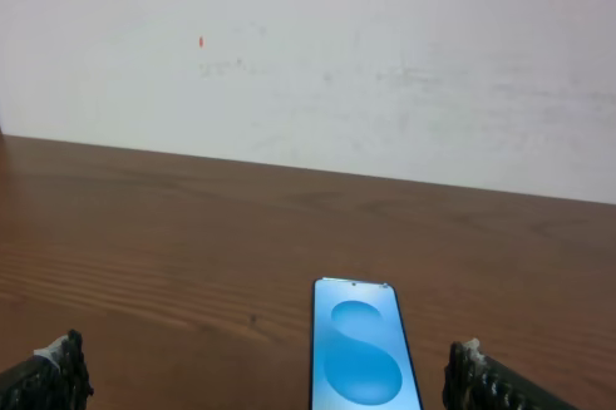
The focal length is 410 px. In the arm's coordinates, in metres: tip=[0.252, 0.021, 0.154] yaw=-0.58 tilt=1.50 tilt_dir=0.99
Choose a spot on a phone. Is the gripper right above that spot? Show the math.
Phone: pixel (365, 408)
Where the gripper would land: below the image
Offset right in the image ≈ 0.070 m
Offset up in the image ≈ 0.103 m
Image right, in the arm's axes = (cos(yaw), sin(yaw)) = (cos(-0.58), sin(-0.58)) = (0.836, -0.548)
Image up, in the arm's axes = (-sin(yaw), cos(yaw)) = (0.548, 0.836)
Move = offset right · image right + offset up · image up = 0.070 · (0.836, -0.548) + 0.103 · (0.548, 0.836) = (0.115, 0.048) m
New position = tip + move = (0.252, 0.021) + (0.115, 0.048) = (0.367, 0.069) m
Distance to move = √(0.115² + 0.048²) = 0.125 m
Lined up (within 0.02 m)? 0.125 ≥ 0.02, so no
